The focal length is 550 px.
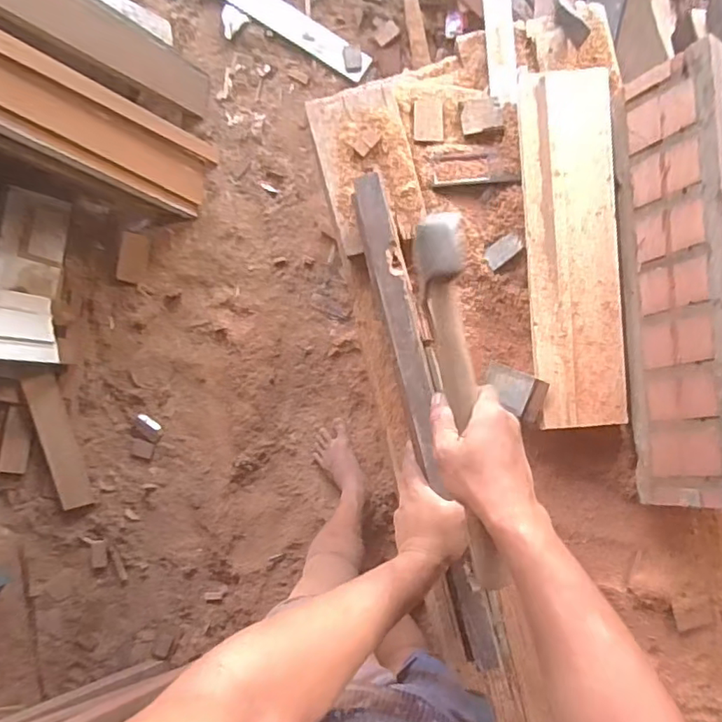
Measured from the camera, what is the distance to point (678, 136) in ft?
2.133

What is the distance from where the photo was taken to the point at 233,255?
4.698 feet

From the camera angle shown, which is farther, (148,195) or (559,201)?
(148,195)

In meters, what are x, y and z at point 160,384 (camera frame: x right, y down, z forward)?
(-0.484, 0.069, 1.434)

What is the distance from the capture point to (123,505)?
1.417 metres

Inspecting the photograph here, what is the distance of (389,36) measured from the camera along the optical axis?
4.599 ft

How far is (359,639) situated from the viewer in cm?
43.8

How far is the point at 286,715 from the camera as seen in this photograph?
0.360m

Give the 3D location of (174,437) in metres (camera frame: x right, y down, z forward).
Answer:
(-0.456, 0.200, 1.426)

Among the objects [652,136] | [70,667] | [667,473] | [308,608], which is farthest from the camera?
[70,667]

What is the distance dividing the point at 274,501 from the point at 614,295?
3.213 ft

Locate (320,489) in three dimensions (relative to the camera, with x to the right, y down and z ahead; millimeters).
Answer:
(-96, 324, 1359)

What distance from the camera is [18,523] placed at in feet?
4.865

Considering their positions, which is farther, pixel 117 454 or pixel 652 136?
pixel 117 454

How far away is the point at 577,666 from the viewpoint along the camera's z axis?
34.8 centimetres

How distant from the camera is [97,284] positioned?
144.8cm

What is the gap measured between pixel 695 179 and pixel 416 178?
336 millimetres

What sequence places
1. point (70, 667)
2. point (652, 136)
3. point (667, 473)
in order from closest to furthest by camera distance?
point (667, 473) → point (652, 136) → point (70, 667)

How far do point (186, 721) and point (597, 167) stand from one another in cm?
71.0

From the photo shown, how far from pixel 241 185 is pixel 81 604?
1098mm

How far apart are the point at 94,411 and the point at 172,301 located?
0.338 metres

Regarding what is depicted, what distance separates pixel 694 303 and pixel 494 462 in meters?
0.358

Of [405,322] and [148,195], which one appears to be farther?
[148,195]
